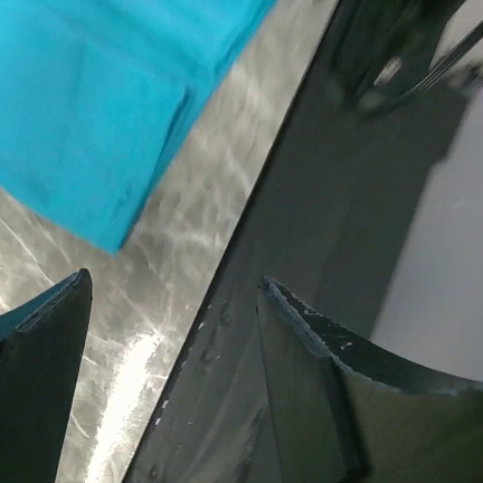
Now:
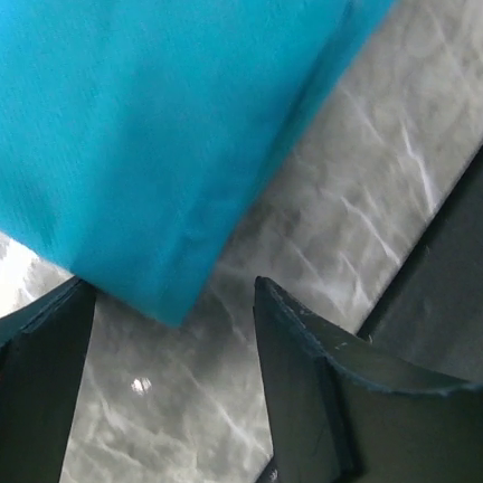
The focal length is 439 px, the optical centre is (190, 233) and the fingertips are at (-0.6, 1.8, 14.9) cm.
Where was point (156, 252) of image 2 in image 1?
[104, 212]
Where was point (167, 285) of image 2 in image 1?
[110, 231]
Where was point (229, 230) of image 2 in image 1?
[142, 200]
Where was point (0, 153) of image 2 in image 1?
[17, 162]
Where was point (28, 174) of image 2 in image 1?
[32, 172]
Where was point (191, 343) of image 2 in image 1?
[125, 275]
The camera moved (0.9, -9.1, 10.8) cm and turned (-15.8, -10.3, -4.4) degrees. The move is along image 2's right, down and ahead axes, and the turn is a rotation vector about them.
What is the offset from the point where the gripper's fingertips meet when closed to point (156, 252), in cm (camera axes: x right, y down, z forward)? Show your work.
Same point in image 1: (104, 212)
Lens distortion: small
Corrected for the turn = (104, 212) rotated by (15.8, 10.3, 4.4) degrees = (189, 83)
Parallax in y = 83 - 252 = -169 px
Pixels from centre = 83 - 233 = -150 px
Depth = (focal length * move down - pixels from centre * move ahead) / parallax = (439 * (-9.1) - (-150) * 10.8) / (-169) = (-3994.9 - (-1620)) / (-169) = -2374.9 / (-169) = 14.1 cm
Right of the camera = (x - centre x) * depth / focal length = (156 - 190) * 14.1 / 439 = -1.1 cm
Down from the camera = (y - centre y) * depth / focal length = (252 - 233) * 14.1 / 439 = 0.6 cm
Offset = (right, down, depth) - fingertips = (-1.1, 0.6, 14.1) - (-0.6, 1.8, 14.9) = (-0.5, -1.2, -0.8) cm
Between the fingers? maybe
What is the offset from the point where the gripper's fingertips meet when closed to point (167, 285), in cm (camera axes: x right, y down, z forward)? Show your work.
Same point in image 1: (110, 231)
Lens distortion: small
Corrected for the turn = (110, 231) rotated by (15.8, 10.3, 4.4) degrees = (194, 104)
Parallax in y = 104 - 285 = -181 px
Pixels from centre = 104 - 233 = -129 px
Depth = (focal length * move down - pixels from centre * move ahead) / parallax = (439 * (-9.1) - (-129) * 10.8) / (-181) = (-3994.9 - (-1393.2)) / (-181) = -2601.7 / (-181) = 14.4 cm
Right of the camera = (x - centre x) * depth / focal length = (167 - 190) * 14.4 / 439 = -0.8 cm
Down from the camera = (y - centre y) * depth / focal length = (285 - 233) * 14.4 / 439 = 1.7 cm
Offset = (right, down, depth) - fingertips = (-0.8, 1.7, 14.4) - (-0.6, 1.8, 14.9) = (-0.2, -0.1, -0.5) cm
Between the fingers? yes
